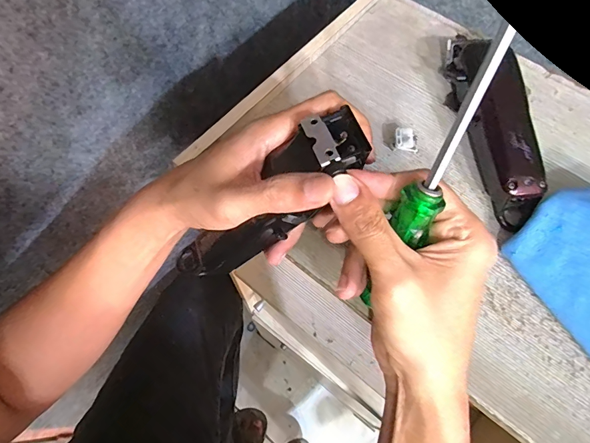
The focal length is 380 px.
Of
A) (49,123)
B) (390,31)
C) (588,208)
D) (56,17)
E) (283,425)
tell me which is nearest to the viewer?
(588,208)

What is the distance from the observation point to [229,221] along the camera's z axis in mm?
235

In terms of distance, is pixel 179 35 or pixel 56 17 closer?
pixel 56 17

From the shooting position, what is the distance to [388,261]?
0.678ft

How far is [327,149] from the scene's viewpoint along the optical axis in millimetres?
220

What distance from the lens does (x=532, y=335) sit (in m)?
0.270

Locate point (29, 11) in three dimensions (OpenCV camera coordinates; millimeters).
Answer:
(-202, -159, 291)

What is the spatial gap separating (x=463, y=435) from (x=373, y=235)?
125 mm

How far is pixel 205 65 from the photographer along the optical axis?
48.4 centimetres

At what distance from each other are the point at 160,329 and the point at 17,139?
37.6 centimetres

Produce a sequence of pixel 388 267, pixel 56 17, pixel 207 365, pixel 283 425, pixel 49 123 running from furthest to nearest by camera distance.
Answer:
pixel 283 425 → pixel 207 365 → pixel 49 123 → pixel 56 17 → pixel 388 267

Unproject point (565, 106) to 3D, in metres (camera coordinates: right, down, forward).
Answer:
(0.247, -0.105, 0.351)

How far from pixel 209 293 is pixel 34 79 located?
395 mm

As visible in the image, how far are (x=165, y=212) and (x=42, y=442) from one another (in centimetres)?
74.6

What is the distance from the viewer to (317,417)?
1.025m

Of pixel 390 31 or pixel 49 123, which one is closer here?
pixel 49 123

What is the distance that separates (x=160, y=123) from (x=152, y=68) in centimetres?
7.4

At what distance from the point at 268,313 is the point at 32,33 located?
64.3cm

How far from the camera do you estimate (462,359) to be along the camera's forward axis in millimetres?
215

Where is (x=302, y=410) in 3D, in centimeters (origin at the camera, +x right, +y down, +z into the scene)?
(1.9, 51.7, 104.9)

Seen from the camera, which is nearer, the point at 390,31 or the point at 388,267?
the point at 388,267

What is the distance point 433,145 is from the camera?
0.338 meters

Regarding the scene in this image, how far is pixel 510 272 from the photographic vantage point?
289 millimetres
